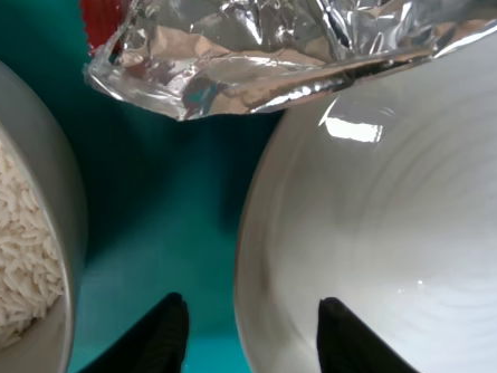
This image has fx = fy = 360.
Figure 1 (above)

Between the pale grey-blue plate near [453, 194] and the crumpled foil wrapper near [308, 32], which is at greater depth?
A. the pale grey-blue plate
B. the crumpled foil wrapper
A. the pale grey-blue plate
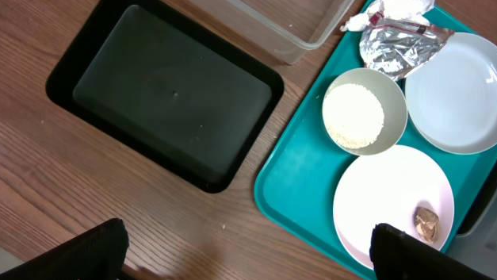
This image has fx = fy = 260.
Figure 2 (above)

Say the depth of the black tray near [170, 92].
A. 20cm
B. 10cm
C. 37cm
C. 37cm
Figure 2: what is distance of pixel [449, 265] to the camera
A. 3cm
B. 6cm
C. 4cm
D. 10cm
B. 6cm
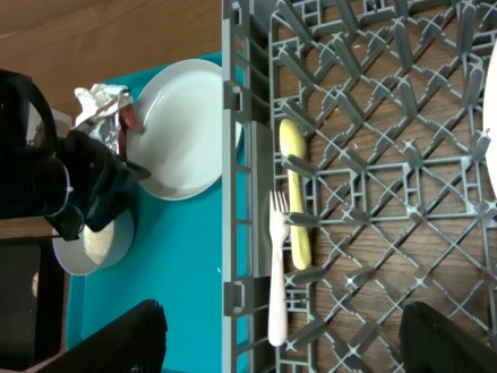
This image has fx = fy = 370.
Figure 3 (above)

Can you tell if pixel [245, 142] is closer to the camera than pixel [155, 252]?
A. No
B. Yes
B. Yes
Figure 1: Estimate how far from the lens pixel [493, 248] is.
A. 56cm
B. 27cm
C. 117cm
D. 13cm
D. 13cm
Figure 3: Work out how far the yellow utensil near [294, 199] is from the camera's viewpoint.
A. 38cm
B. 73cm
A. 38cm
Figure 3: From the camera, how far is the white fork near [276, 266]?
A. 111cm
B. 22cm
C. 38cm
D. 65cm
C. 38cm
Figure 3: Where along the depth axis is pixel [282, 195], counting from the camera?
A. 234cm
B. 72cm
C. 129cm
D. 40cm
D. 40cm
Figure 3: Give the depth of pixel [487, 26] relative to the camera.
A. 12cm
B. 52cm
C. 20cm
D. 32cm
D. 32cm
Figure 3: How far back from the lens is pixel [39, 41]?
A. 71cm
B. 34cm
A. 71cm
